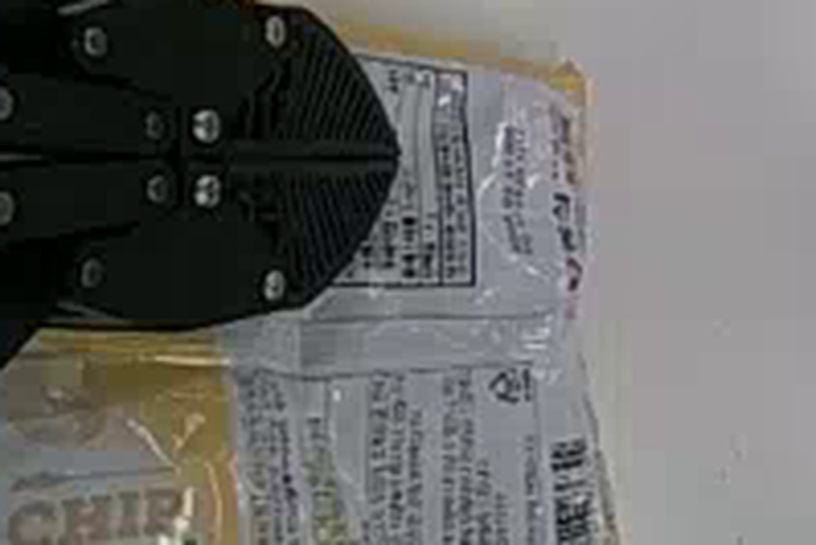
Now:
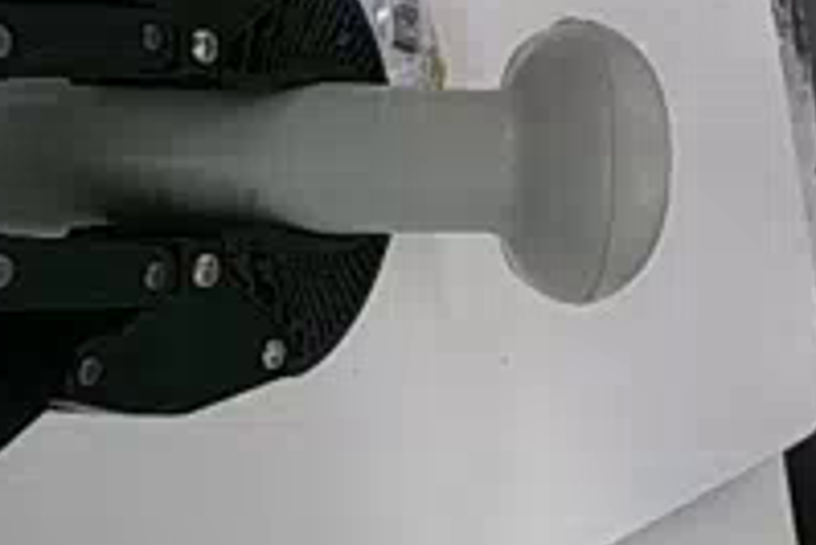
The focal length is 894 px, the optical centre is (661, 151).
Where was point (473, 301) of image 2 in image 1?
out of view
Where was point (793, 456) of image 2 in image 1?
out of view
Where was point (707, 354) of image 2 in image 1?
out of view
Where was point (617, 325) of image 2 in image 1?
out of view
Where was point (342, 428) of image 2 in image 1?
out of view
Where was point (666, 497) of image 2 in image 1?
out of view
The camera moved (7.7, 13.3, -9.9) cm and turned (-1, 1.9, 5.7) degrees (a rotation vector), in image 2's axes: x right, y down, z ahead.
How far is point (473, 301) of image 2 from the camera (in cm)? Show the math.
Match in image 1: out of view, so can't triangulate
Depth by eye ≈ 40.3 cm
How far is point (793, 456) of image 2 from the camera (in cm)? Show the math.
Match in image 1: out of view, so can't triangulate
Depth by eye ≈ 189.8 cm
